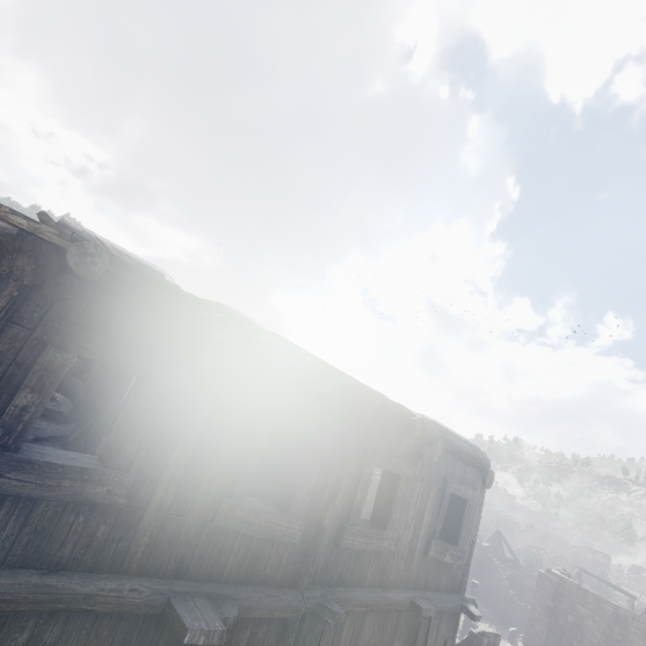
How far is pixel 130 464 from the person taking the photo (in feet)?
12.2

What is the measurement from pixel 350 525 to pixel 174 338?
12.6ft

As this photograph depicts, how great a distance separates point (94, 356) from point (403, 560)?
5.92 meters

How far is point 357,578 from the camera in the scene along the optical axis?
5.65 metres

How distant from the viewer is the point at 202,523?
13.6 ft

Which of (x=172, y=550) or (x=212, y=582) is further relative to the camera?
(x=212, y=582)

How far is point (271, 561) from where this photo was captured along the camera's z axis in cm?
473

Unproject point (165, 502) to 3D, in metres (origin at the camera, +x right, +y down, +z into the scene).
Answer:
(-1.67, 1.91, 3.90)

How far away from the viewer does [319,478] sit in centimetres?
524

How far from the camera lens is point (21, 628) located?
311cm

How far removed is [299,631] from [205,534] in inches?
85.0

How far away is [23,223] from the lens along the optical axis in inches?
108

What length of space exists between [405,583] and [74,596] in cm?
524

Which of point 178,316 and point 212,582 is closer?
point 178,316

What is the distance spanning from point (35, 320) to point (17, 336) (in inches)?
7.2

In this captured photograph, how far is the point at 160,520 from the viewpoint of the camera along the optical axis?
3859 millimetres

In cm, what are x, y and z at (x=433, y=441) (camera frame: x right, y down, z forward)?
(205, 222, 684)

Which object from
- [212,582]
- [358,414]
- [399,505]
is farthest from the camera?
[399,505]

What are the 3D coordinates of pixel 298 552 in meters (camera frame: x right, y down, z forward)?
(-0.33, 3.14, 4.99)

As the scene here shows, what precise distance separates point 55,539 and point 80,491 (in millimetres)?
449

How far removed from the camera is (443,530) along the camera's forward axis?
7.62 metres

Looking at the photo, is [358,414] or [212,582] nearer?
[212,582]

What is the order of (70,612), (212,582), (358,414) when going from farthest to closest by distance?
(358,414), (212,582), (70,612)
